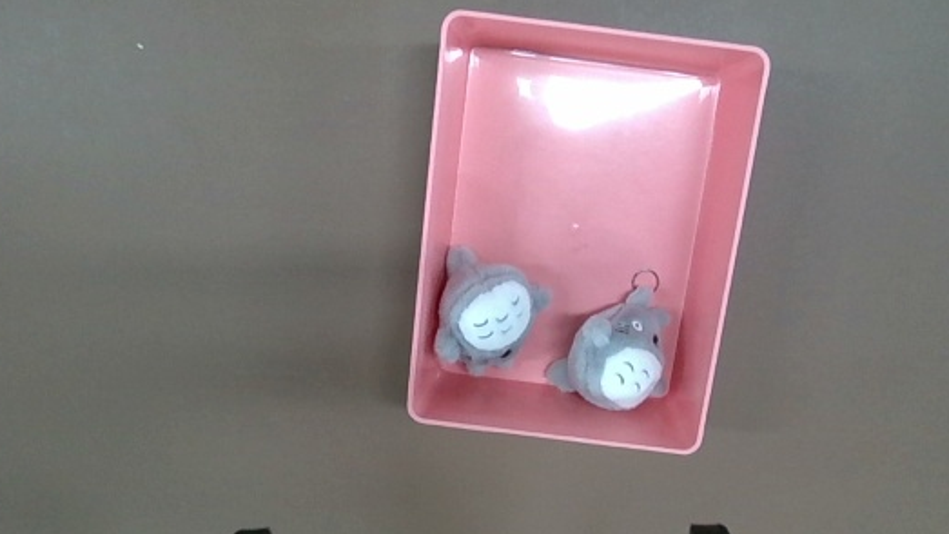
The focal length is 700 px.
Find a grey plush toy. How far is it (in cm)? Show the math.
Position in the image: (490, 306)
Edges: (459, 361), (503, 266)
Size in pixels = √((503 − 459)² + (361 − 266)²) = 105 px
Physical size ≈ 9.3 cm
Depth = focal length × physical size ÷ size in pixels = 700 × 9.3 ÷ 105 = 62.0 cm
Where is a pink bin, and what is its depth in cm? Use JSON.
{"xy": [594, 148], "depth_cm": 62.0}
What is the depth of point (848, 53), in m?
0.595
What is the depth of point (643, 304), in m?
0.647
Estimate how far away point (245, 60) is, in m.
0.611
